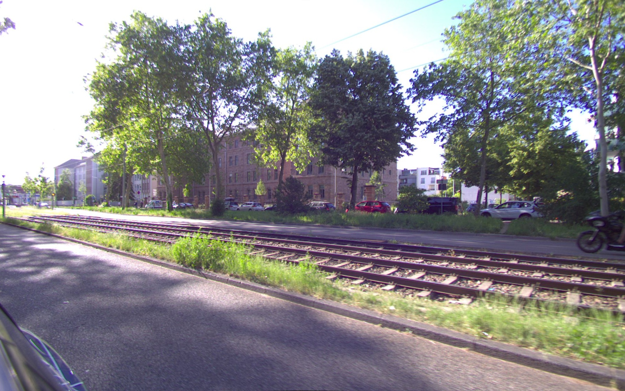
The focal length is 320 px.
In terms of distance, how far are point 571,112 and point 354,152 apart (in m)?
14.1

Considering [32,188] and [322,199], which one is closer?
[322,199]

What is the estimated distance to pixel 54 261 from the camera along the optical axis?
28.7ft

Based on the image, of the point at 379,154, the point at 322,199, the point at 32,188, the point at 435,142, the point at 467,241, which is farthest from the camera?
the point at 32,188

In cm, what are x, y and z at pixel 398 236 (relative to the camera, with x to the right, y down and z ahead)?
(461, 206, 1641)

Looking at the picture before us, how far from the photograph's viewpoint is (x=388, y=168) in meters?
27.1

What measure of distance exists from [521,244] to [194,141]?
109ft

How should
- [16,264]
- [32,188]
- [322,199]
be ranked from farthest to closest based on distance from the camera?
[32,188] > [322,199] > [16,264]

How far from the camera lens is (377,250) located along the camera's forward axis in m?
11.2

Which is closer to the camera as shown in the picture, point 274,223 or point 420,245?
point 420,245

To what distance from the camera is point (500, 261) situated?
8851mm

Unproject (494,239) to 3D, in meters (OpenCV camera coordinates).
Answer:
(8.83, 2.09, 15.35)

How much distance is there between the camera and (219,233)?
17307 millimetres

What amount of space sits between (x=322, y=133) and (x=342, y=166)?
20.7ft

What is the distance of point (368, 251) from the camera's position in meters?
11.3

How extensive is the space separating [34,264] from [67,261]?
696mm

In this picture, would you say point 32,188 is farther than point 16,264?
Yes

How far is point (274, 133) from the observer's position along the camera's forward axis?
100 feet

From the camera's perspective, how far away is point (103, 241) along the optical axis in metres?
10.8

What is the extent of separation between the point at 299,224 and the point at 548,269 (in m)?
17.5

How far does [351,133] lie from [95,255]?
691 inches

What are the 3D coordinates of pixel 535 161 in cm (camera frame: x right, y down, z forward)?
(2078, -291, 2957)

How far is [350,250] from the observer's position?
33.4 ft
